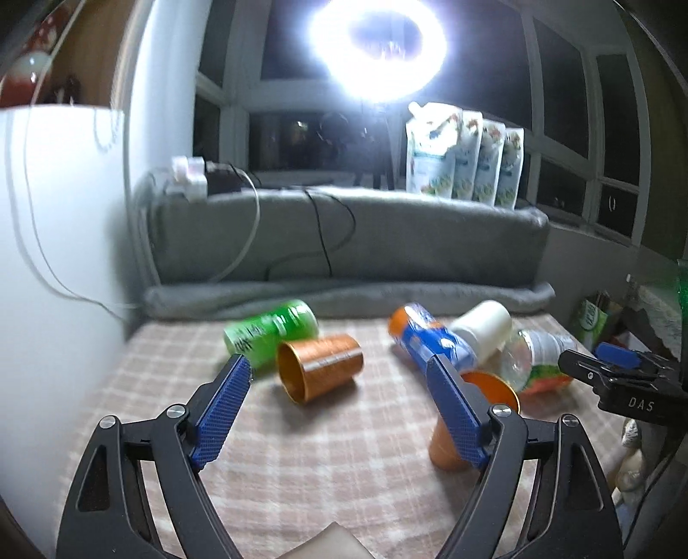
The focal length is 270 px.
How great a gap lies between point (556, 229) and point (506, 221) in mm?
179

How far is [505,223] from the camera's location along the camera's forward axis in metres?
0.437

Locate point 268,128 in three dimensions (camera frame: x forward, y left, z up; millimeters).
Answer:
(995, 310, 697)

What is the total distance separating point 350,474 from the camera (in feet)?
0.641

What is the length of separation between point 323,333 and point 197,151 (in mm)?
968

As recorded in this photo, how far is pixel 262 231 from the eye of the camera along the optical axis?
16.13 inches

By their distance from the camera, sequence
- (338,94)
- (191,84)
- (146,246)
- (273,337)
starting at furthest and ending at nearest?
(338,94) > (191,84) > (146,246) > (273,337)

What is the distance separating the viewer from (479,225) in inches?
17.15

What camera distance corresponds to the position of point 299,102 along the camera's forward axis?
0.912 metres

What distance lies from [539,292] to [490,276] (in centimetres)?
12.7

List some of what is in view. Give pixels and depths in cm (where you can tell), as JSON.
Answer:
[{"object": "green can", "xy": [271, 333], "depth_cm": 30.7}, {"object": "cup", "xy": [447, 447]}]

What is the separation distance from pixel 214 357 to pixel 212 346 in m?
0.026

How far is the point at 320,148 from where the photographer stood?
106.3cm

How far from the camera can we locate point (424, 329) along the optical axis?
0.317 meters

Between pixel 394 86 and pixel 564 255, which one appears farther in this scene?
pixel 564 255

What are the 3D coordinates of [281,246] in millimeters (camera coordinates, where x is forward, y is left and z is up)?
(424, 93, 64)

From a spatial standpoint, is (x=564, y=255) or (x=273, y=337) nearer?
(x=273, y=337)

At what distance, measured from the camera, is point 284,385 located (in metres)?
0.291
